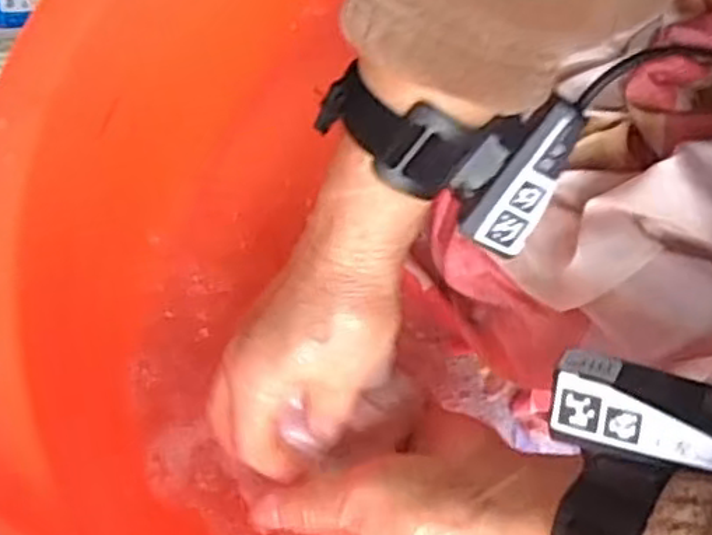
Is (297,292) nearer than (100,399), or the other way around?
(297,292)

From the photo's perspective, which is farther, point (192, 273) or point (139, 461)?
point (192, 273)

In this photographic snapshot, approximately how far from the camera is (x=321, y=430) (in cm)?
40.1

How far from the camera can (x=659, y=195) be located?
0.355 meters

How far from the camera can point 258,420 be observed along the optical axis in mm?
392

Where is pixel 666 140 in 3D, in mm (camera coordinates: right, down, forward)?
(142, -58, 387)

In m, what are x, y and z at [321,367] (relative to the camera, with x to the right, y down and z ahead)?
(-0.015, 0.043, 0.362)

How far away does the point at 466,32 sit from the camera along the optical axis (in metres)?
0.286

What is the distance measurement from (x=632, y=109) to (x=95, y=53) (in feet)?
0.859

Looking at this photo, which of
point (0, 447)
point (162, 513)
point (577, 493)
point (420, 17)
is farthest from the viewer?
point (162, 513)

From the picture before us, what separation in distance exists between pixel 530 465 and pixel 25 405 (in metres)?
0.232

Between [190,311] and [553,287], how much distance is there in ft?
0.705

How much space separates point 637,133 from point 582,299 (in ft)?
0.280

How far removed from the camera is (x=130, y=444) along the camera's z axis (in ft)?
1.463

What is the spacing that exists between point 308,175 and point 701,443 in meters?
0.300

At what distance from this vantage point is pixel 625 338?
1.231 ft

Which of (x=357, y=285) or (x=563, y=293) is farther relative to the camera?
(x=563, y=293)

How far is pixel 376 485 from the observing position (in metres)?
0.377

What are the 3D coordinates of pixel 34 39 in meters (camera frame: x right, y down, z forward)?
(-0.152, -0.107, 0.389)

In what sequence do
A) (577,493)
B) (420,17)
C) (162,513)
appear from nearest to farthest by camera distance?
(420,17) → (577,493) → (162,513)

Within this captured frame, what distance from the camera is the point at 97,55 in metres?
0.413

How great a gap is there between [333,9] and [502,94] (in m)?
0.246

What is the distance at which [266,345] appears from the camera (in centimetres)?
36.5
